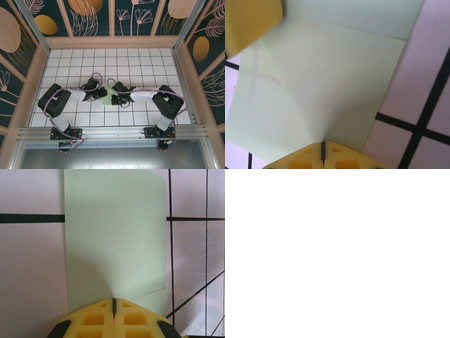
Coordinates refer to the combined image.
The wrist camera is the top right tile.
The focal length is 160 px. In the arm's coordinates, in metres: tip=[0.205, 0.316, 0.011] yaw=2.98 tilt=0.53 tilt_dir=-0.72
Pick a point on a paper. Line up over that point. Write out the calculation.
Paper: pixel (324, 82)
Going straight down, the gripper lands at: (326, 148)
Gap right in the picture ≈ 0.001 m
Gap up in the picture ≈ 0.040 m
Picture right, in the arm's axes = (cos(yaw), sin(yaw)) = (cos(2.98), sin(2.98)) = (-0.987, 0.161)
Picture up, in the arm's axes = (-sin(yaw), cos(yaw)) = (-0.161, -0.987)
Move = gap right × picture right + gap up × picture up = 0.001 × (-0.987, 0.161) + 0.040 × (-0.161, -0.987) = (-0.007, -0.039) m
Target = tip + move = (0.205, 0.316) + (-0.007, -0.039) = (0.198, 0.277) m
Length of the move = √((-0.007)² + (-0.039)²) = 0.040 m
Lined up already (within 0.02 m)? 0.040 ≥ 0.02, so no
